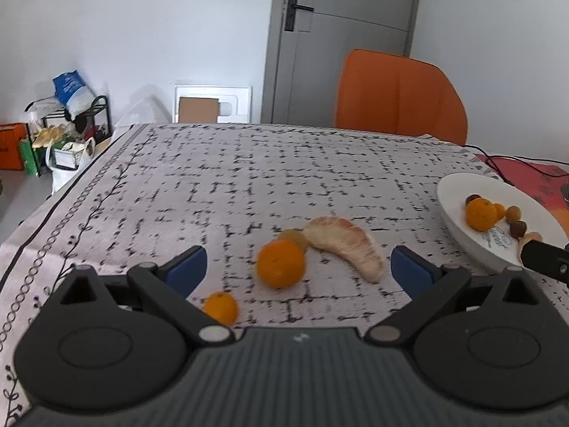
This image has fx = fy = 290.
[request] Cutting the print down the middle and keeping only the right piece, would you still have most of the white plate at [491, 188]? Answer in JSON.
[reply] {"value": "yes"}
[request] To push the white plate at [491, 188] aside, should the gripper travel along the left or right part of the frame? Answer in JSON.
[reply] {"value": "right"}
